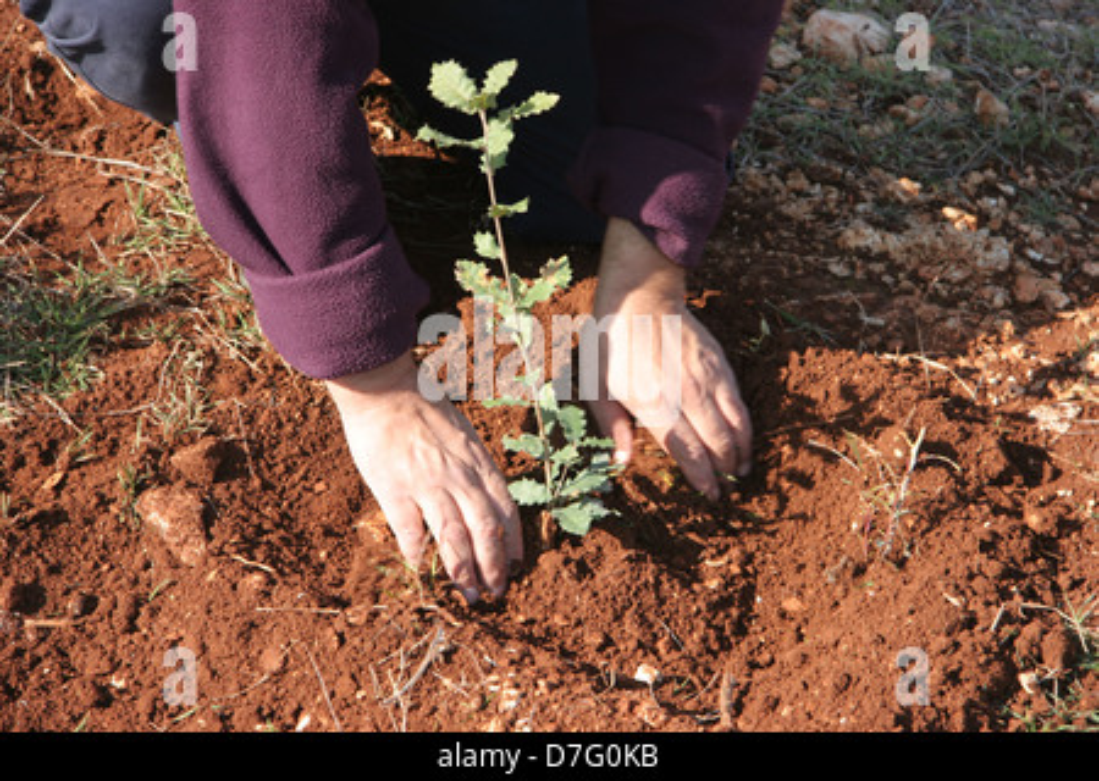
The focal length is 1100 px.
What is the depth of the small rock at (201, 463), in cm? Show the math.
Edge pixels: (170, 460), (223, 460)
True size ≈ 10.1 cm
Size in pixels = 223 - 170 = 53 px
Distance = focal length * true size / size in pixels = 1100 * 10.1 / 53 = 209.6 cm
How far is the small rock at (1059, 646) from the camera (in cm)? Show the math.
Edge pixels: (1057, 626), (1057, 670)
True size ≈ 7.3 cm
Size in pixels = 670 - 626 = 44 px
Distance = focal length * true size / size in pixels = 1100 * 7.3 / 44 = 182.5 cm
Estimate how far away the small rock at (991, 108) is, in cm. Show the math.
Edge pixels: (974, 95), (1007, 123)
True size ≈ 11.6 cm
Size in pixels = sqrt((1007 - 974)^2 + (123 - 95)^2) = 43 px
Distance = focal length * true size / size in pixels = 1100 * 11.6 / 43 = 296.7 cm
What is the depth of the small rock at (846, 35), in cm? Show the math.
Edge pixels: (802, 31), (890, 40)
True size ≈ 25.6 cm
Size in pixels = sqrt((890 - 802)^2 + (40 - 31)^2) = 88 px
Distance = focal length * true size / size in pixels = 1100 * 25.6 / 88 = 320.0 cm
